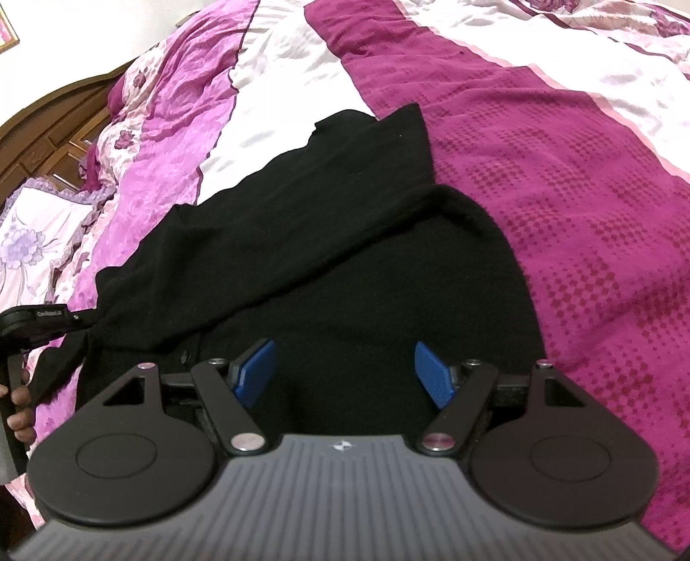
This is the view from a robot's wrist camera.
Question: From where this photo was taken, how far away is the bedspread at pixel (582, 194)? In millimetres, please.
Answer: 166 mm.

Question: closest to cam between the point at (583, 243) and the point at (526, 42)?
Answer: The point at (583, 243).

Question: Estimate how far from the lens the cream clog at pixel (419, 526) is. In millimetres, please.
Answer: Not found.

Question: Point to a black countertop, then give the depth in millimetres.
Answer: Not in the image.

